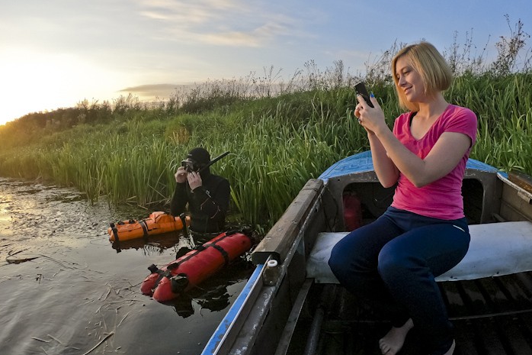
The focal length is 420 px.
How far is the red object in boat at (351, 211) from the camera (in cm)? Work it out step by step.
Opposite edges: (349, 191), (352, 231)
Physical span: about 36.0 cm
Span in pixels = sqrt((352 - 349)^2 + (231 - 191)^2) = 40 px
Depth = focal length * physical span / span in pixels = 420 * 36.0 / 40 = 378.0 cm
